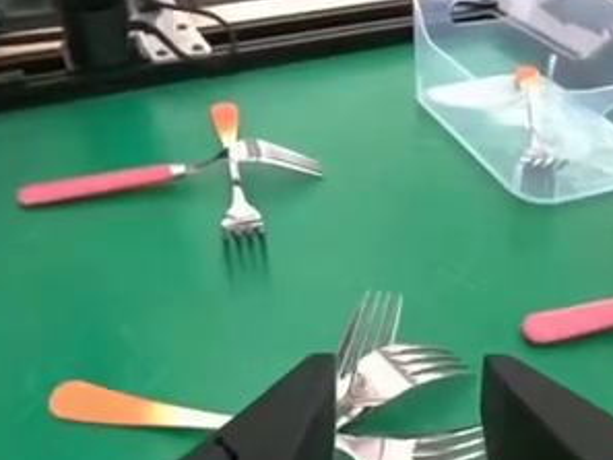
**Question:** Can you tell me whether the orange fork @ x=128, y=409 or pixel x=386, y=163 is closer to the camera?
**Answer:** The orange fork @ x=128, y=409

**Question:** Between pixel x=252, y=112 and pixel x=329, y=370, which is further from where the shot was taken?
**Answer:** Pixel x=252, y=112

**Question:** Given 30 inches, is pixel x=430, y=89 nearer the camera than that?
**Answer:** Yes

**Question:** Need the closer of pixel x=3, y=236 and pixel x=368, y=29 to the camera.
**Answer:** Pixel x=3, y=236

**Question:** From where this photo was taken, how far away is pixel x=356, y=203?
**Answer:** 17.0 inches

